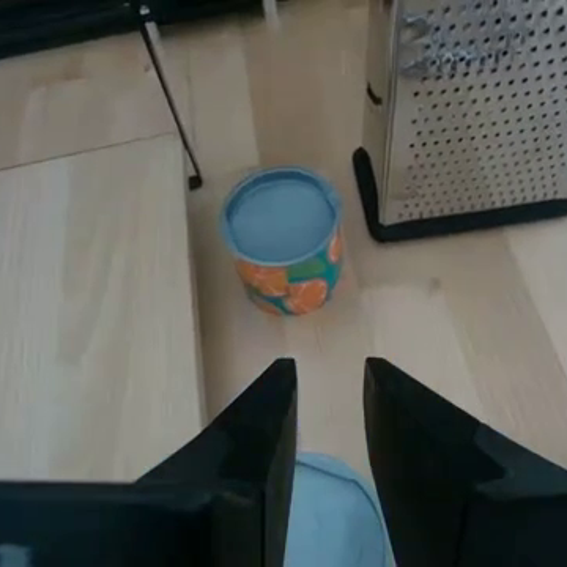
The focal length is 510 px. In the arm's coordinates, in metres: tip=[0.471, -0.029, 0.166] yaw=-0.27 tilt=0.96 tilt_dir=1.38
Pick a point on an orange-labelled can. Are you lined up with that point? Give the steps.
Orange-labelled can: at (279, 241)
Going straight down, the gripper lands at: (342, 499)
Error right in the picture ≈ -0.023 m
Error up in the picture ≈ 0.124 m
Picture right, in the arm's axes = (cos(yaw), sin(yaw)) = (cos(-0.27), sin(-0.27)) = (0.964, -0.267)
Picture up, in the arm's axes = (-sin(yaw), cos(yaw)) = (0.267, 0.964)
Move = error right × picture right + error up × picture up = -0.023 × (0.964, -0.267) + 0.124 × (0.267, 0.964) = (0.011, 0.126) m
New position = tip + move = (0.471, -0.029) + (0.011, 0.126) = (0.482, 0.097) m
Distance to move = √(0.011² + 0.126²) = 0.126 m
Lined up (within 0.02 m)? 0.126 ≥ 0.02, so no
